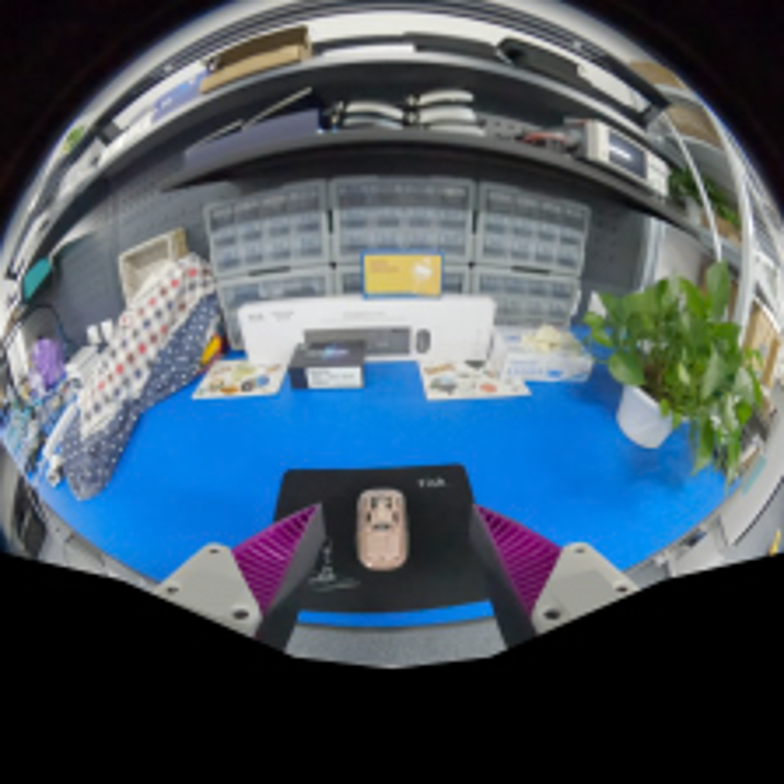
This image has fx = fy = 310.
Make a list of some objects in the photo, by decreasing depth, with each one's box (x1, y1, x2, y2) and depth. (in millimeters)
clear plastic storage drawer: [469, 266, 581, 326], 653 mm
clear plastic storage drawer: [217, 266, 332, 350], 621 mm
sticker sheet: [192, 360, 287, 399], 620 mm
clear plastic storage drawer: [336, 266, 469, 294], 619 mm
white keyboard box: [238, 294, 497, 364], 615 mm
sticker sheet: [420, 360, 528, 402], 598 mm
small black box: [287, 340, 364, 388], 570 mm
white tissue box: [486, 326, 595, 382], 569 mm
yellow box: [364, 252, 444, 298], 551 mm
clear plastic storage drawer: [476, 182, 592, 276], 544 mm
clear plastic storage drawer: [206, 182, 329, 276], 542 mm
clear plastic storage drawer: [329, 178, 476, 266], 540 mm
black mouse pad: [276, 466, 490, 612], 301 mm

